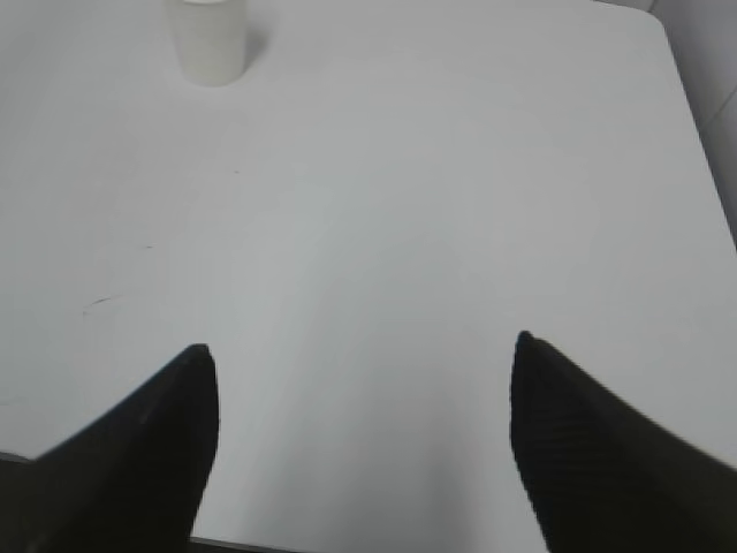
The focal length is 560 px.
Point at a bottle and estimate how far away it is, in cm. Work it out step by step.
Location: (209, 28)
Edges: (174, 43), (245, 43)
Size in the image = 245 − 174 = 71 px
True size ≈ 5.5 cm
Depth = focal length × true size ÷ size in the image = 560 × 5.5 ÷ 71 = 43.4 cm
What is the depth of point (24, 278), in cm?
35.2
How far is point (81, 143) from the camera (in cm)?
42.3
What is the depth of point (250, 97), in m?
0.479
